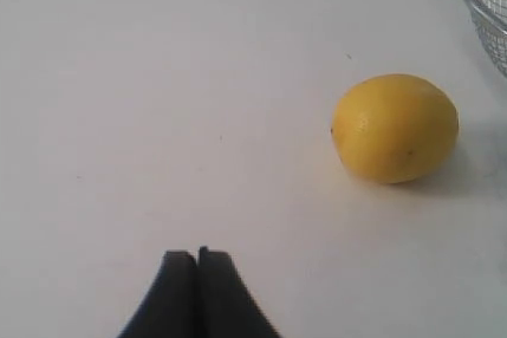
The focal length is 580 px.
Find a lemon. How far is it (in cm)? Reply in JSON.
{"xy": [396, 127], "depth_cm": 27.4}
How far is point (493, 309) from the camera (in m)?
0.252
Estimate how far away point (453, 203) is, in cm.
29.9
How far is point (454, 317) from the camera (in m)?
0.250
